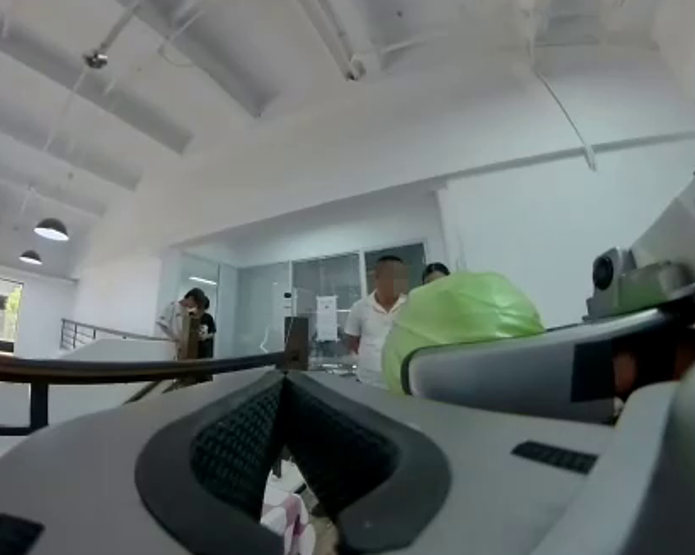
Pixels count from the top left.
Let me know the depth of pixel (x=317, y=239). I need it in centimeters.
424.4 centimeters

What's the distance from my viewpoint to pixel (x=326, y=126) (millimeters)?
2160 millimeters

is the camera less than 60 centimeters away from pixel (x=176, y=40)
no

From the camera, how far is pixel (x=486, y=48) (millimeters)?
1781 millimeters

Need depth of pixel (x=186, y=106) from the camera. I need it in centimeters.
235.6 centimeters

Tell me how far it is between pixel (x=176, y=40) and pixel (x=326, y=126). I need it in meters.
1.647 meters

